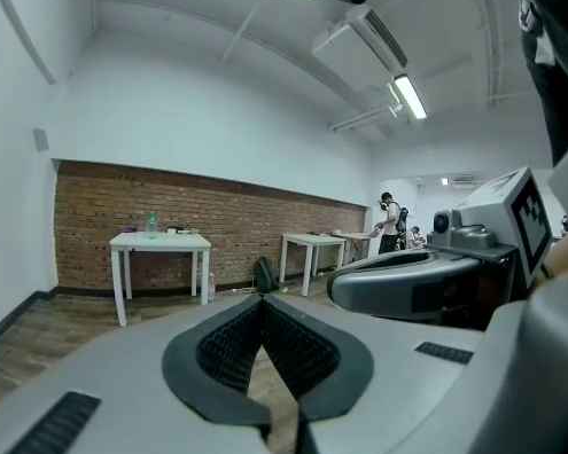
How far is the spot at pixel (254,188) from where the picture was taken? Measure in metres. 2.291
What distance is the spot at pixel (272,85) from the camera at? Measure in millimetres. 2137
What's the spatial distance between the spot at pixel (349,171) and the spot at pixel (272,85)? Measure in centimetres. 225.6
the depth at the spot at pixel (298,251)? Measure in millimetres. 2913
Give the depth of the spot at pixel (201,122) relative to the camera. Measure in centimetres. 161.9
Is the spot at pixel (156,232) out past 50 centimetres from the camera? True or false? true
